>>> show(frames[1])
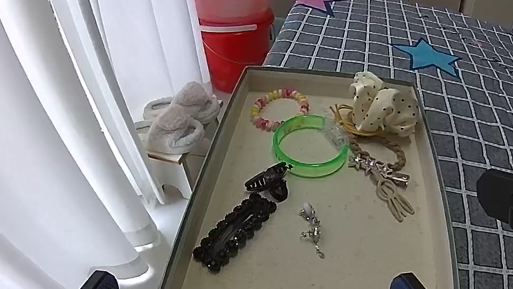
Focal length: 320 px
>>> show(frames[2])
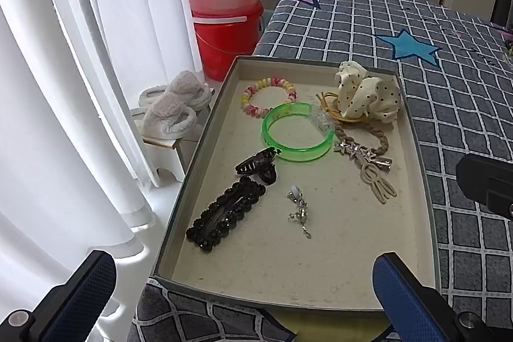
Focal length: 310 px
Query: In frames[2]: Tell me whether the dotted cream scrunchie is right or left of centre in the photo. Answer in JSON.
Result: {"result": "right"}
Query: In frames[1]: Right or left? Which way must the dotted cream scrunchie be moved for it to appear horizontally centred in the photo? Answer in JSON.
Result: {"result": "left"}
